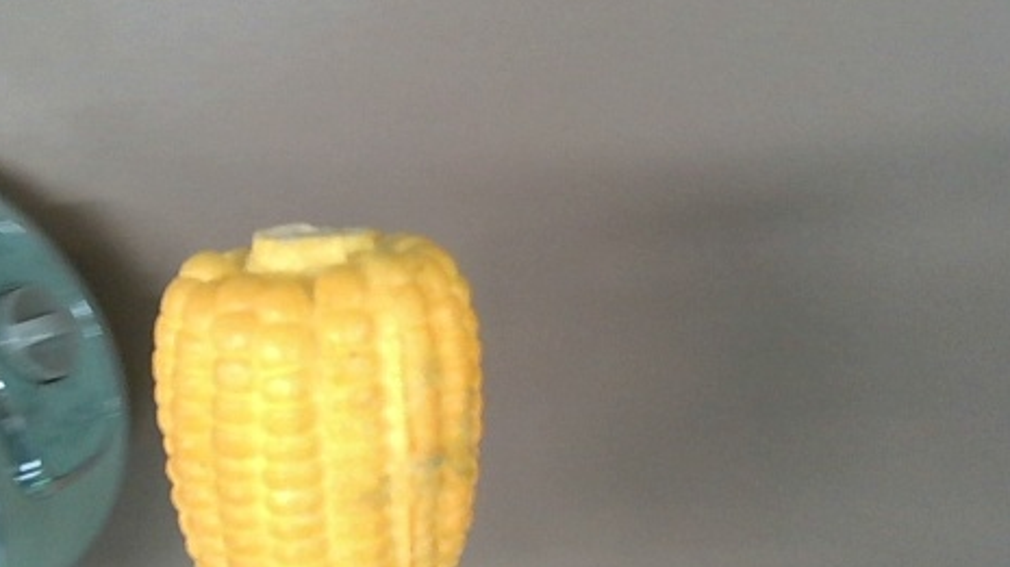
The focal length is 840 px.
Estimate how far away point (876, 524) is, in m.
0.416
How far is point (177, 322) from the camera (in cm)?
11.7
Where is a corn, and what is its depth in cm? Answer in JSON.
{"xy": [316, 350], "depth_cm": 10.9}
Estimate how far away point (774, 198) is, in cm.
37.1
